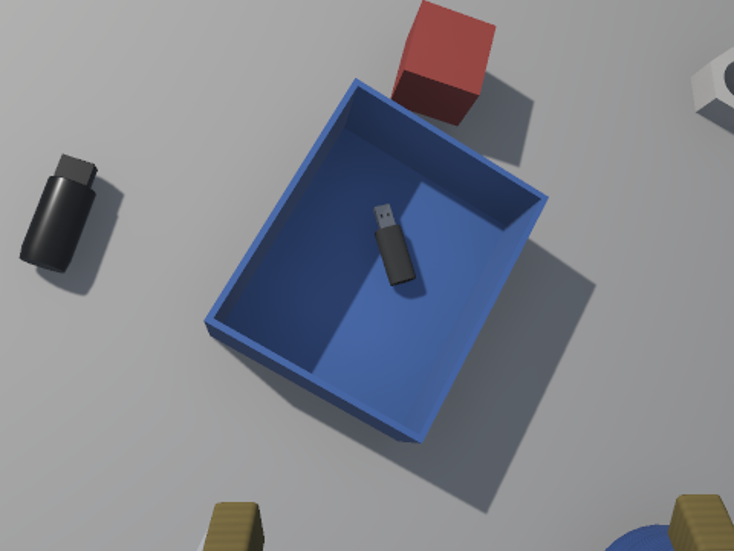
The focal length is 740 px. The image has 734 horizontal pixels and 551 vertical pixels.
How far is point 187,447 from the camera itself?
1.162ft

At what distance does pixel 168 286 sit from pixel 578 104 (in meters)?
0.25

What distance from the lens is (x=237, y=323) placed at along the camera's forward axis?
1.202 ft

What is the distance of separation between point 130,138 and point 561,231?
0.23 metres

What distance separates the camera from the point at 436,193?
39.6cm

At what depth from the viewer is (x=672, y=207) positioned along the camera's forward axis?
42.1 centimetres

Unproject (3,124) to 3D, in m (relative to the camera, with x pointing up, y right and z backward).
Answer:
(0.073, -0.175, -0.371)

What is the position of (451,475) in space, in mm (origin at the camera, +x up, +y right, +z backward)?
(-102, 43, -371)

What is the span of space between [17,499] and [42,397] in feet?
0.15

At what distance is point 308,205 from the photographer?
0.38 meters

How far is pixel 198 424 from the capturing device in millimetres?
357

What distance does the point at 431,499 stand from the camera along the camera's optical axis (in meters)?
0.37

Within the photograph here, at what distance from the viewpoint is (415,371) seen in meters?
0.38

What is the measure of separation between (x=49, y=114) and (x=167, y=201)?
70mm
